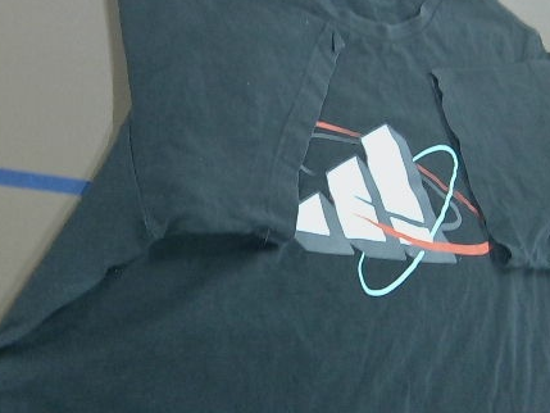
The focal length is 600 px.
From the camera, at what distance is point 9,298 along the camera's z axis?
1.059ft

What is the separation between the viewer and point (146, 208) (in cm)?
36.1

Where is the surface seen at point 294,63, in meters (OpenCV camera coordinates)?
(0.015, -0.110, 0.454)

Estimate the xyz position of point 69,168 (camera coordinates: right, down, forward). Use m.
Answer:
(-0.122, -0.023, 0.354)

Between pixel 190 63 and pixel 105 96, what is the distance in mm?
64

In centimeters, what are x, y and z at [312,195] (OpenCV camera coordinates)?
(2.7, -0.8, 43.7)

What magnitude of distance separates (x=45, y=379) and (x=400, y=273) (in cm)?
26.6

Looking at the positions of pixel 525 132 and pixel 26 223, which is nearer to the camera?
pixel 26 223

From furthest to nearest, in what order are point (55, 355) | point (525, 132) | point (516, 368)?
point (525, 132) > point (516, 368) > point (55, 355)

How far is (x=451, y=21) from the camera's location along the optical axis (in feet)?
1.853

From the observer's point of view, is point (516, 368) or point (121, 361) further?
point (516, 368)

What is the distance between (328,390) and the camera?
40.9 cm

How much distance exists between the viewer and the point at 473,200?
0.526 m

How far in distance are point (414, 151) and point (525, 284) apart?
0.159m

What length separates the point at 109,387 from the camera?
336 millimetres

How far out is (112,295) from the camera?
1.138 feet

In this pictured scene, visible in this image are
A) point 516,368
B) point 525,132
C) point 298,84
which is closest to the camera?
point 298,84

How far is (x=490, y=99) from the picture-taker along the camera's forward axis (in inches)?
22.32

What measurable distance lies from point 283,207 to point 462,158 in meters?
0.203

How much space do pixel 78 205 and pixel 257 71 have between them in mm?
166

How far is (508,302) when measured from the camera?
519 millimetres

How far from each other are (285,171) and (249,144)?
0.032m
